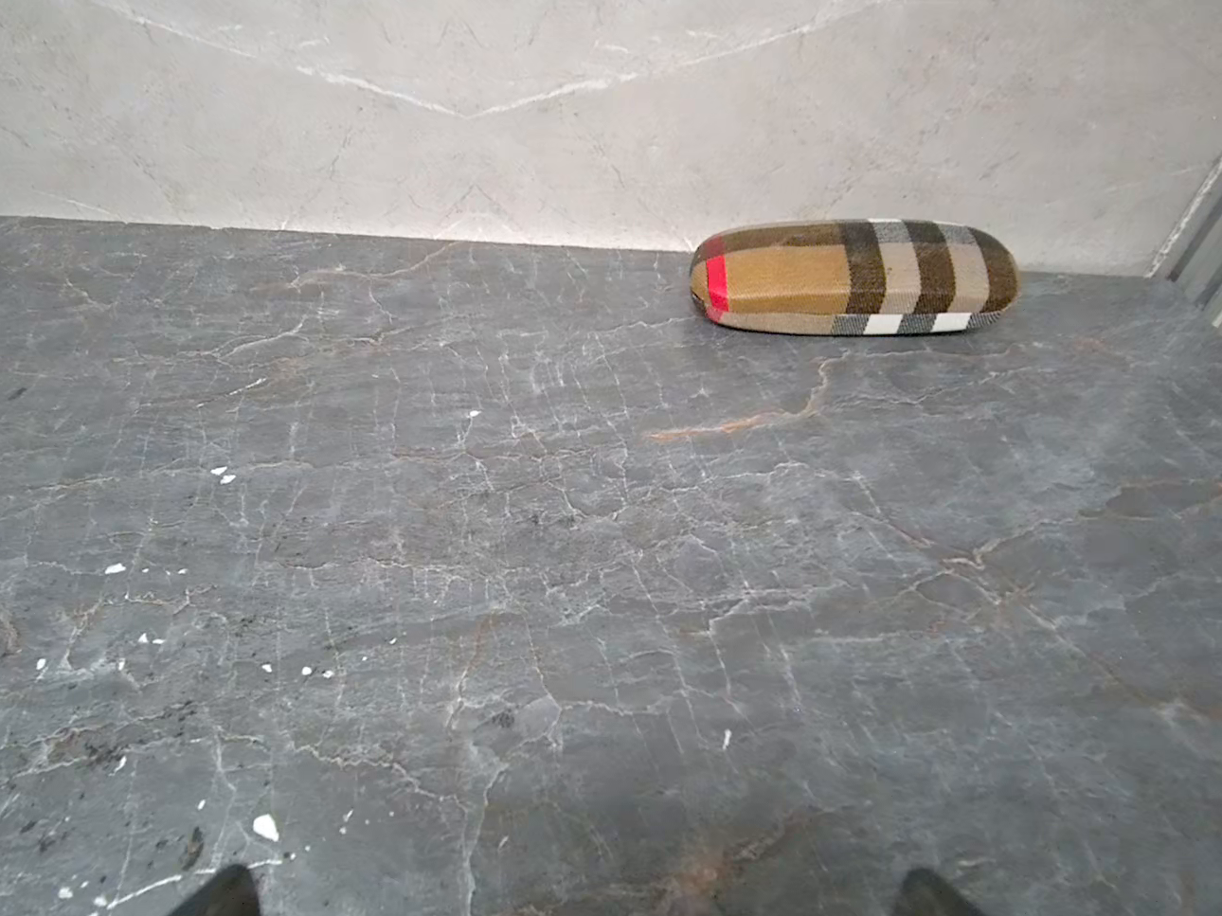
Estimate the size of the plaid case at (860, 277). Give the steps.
Real size ≈ 16.1 cm
Edge pixels: (690, 281), (1017, 274)
Size in pixels = sqrt((1017 - 690)^2 + (281 - 274)^2) = 327 px
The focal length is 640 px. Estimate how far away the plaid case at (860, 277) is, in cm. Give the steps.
Depth = focal length * real size / size in pixels = 640 * 16.1 / 327 = 31.5 cm
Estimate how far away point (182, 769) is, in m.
0.192
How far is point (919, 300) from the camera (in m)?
0.310
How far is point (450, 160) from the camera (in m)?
0.410
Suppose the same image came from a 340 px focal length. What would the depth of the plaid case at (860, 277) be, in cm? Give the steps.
Depth = focal length * real size / size in pixels = 340 * 16.1 / 327 = 16.7 cm
